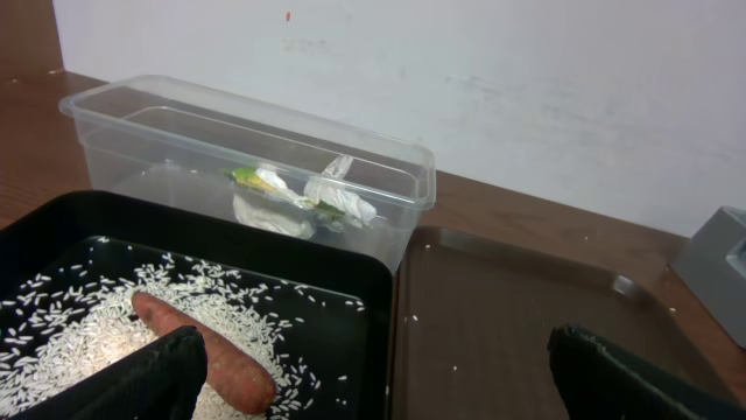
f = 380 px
> What's the approach-axis offset to the black tray located at 48,243 from the fingertips, in centimetres? Answer in JSON.
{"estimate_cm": 17.2}
> Figure out whether the black tray located at 48,243 lies left or right of the hand. Answer in JSON.
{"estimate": "left"}
